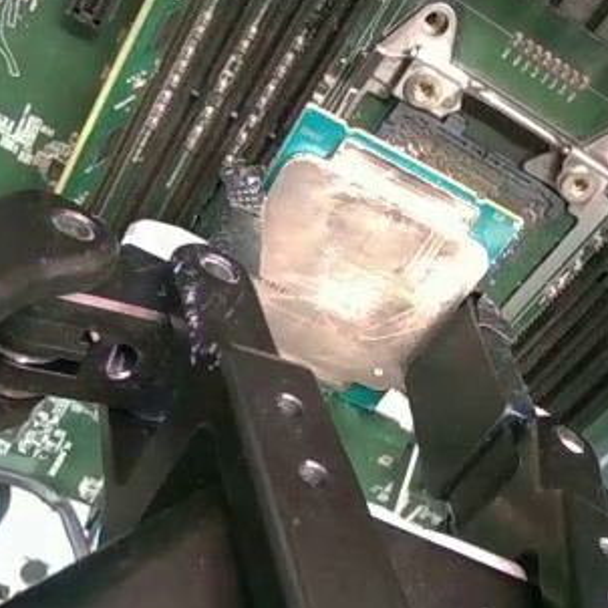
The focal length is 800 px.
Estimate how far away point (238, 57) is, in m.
0.182
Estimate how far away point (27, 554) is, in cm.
30.3
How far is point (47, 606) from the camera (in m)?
0.061
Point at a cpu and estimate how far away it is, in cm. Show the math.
Pixel: (367, 248)
Endpoints: (262, 208), (446, 313)
Apparent span = sqrt((446 - 262)^2 + (313 - 208)^2) = 212 px
Real span: about 3.9 cm
Distance from the camera = focal length * real span / apparent span = 800 * 3.9 / 212 = 14.7 cm
